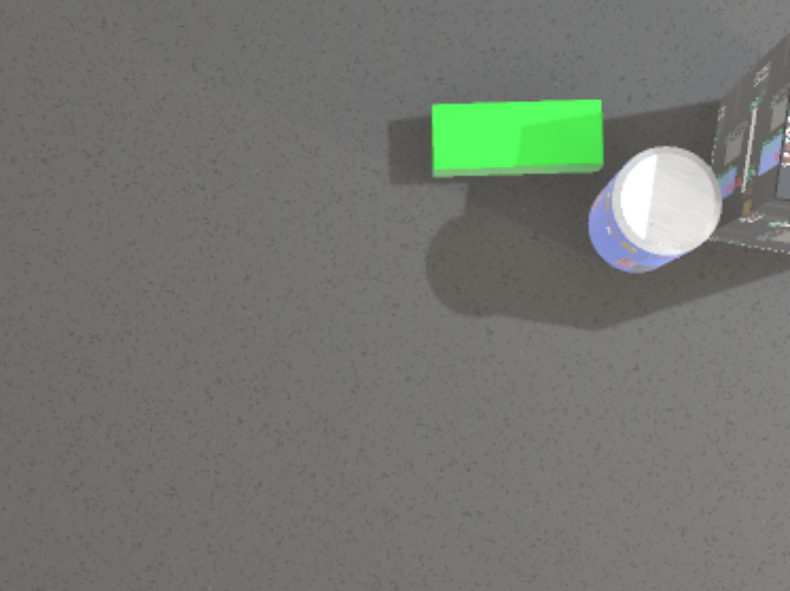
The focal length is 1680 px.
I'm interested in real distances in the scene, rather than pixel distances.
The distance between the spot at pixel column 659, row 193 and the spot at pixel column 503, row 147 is 127 millimetres.
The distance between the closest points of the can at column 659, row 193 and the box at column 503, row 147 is 10 millimetres.
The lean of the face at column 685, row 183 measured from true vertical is 90 degrees.
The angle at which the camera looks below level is 87 degrees.
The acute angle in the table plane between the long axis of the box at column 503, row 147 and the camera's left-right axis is 2 degrees.
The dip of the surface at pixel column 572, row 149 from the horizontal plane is 0 degrees.
